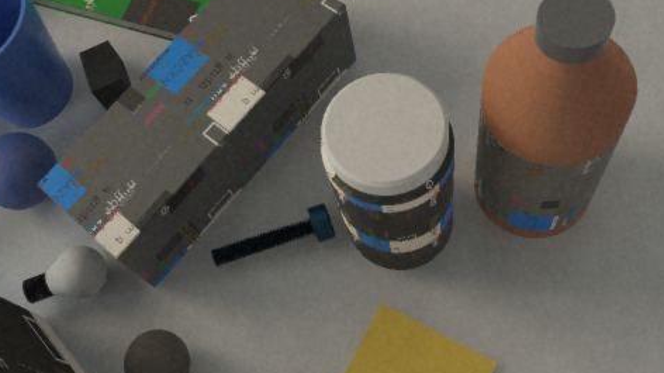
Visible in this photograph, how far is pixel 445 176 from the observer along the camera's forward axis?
390 mm

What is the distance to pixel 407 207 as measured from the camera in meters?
0.39

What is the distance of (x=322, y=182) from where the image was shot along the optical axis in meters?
0.53

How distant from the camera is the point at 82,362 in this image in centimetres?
50.2

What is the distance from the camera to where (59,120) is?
570 millimetres

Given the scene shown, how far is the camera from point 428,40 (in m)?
0.55

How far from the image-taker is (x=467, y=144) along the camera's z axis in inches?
20.56

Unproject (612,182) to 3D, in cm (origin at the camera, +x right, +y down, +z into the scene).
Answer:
(16.9, -0.3, 50.1)

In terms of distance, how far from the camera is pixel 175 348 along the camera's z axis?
46.5 cm
